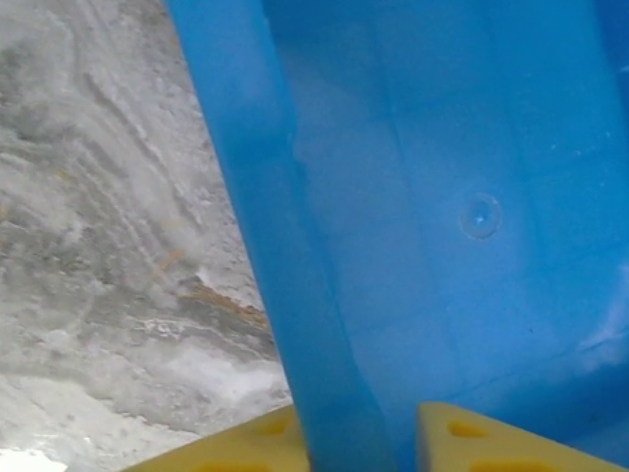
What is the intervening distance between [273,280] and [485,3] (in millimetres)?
146

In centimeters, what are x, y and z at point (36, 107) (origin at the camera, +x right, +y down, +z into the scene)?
(-8.3, -3.9, 16.9)

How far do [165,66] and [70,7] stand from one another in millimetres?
32

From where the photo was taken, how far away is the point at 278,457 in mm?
70

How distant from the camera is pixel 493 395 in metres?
0.185

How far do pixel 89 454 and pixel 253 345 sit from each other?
2.43 inches

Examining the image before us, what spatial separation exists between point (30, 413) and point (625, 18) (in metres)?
0.227

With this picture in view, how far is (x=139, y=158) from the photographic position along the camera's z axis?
0.174m

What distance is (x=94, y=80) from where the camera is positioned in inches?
6.71

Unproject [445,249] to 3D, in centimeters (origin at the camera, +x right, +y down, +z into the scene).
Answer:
(4.4, 0.4, 17.7)

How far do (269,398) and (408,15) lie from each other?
0.441 ft

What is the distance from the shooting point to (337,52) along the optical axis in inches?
6.65

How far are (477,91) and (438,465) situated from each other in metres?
0.138

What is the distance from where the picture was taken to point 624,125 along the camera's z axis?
0.590ft

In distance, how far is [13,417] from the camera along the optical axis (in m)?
0.176

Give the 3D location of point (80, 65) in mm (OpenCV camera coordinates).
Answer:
(-71, -52, 170)

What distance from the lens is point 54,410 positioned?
0.177 meters

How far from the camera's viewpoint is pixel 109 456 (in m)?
0.180
